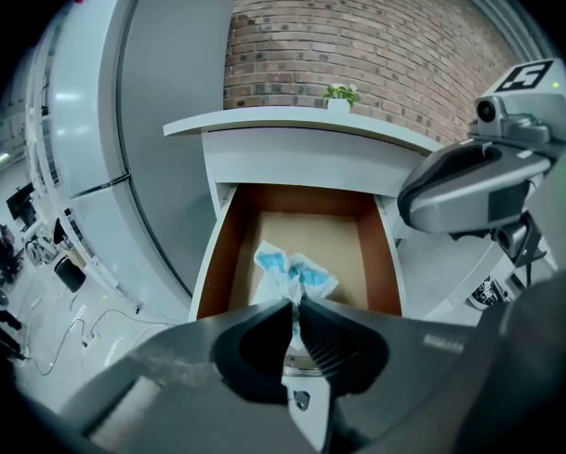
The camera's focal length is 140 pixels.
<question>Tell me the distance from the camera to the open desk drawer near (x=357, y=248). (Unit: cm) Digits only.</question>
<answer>28.1</answer>
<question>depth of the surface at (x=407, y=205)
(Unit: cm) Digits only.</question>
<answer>6.4</answer>
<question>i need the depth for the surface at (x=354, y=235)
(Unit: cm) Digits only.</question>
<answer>29.8</answer>
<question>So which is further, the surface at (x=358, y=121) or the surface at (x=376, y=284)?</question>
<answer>surface at (x=376, y=284)</answer>
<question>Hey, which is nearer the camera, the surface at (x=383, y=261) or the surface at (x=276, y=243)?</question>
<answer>surface at (x=383, y=261)</answer>
